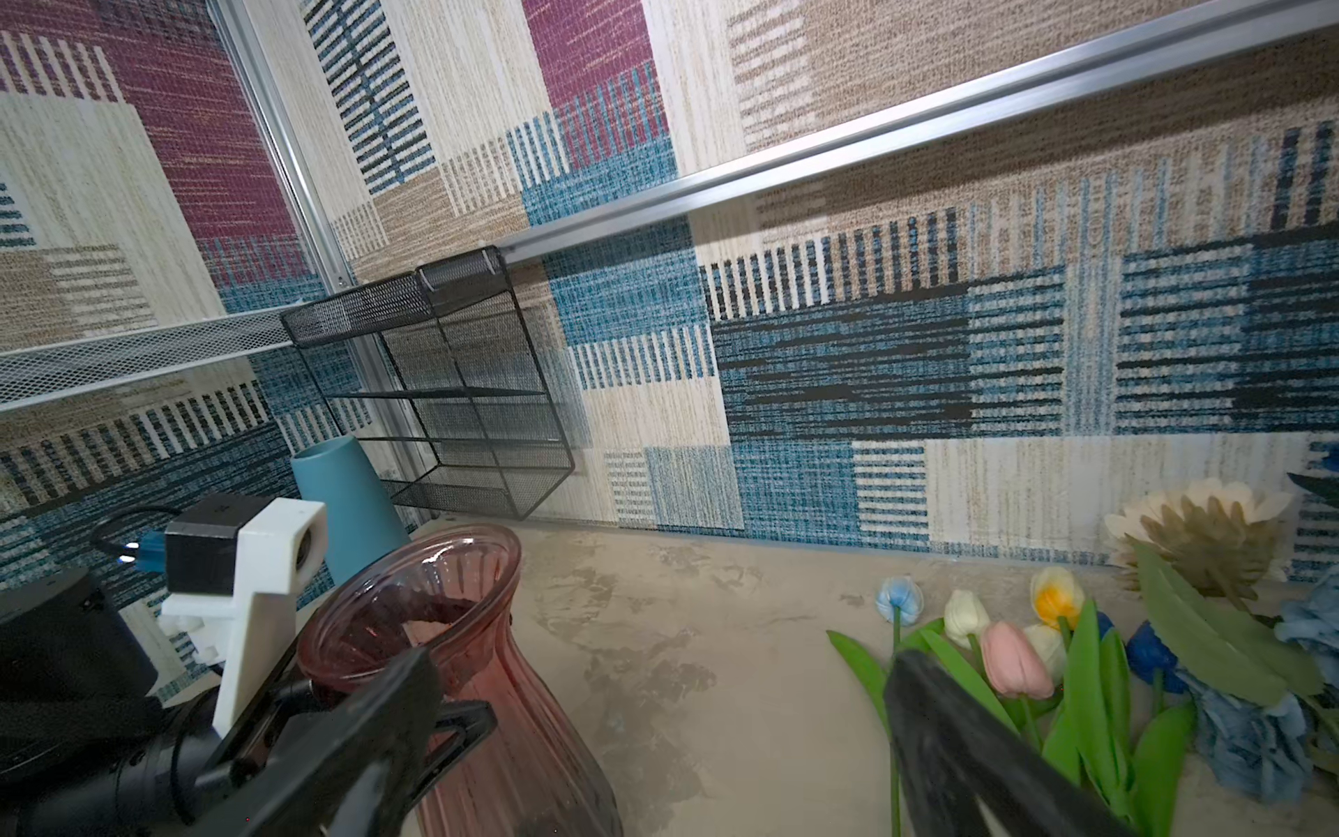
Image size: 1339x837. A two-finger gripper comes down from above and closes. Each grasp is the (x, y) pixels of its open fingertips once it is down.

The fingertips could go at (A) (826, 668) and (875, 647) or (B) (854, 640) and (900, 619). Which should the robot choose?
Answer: A

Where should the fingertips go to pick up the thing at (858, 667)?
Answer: [[833, 669], [876, 654]]

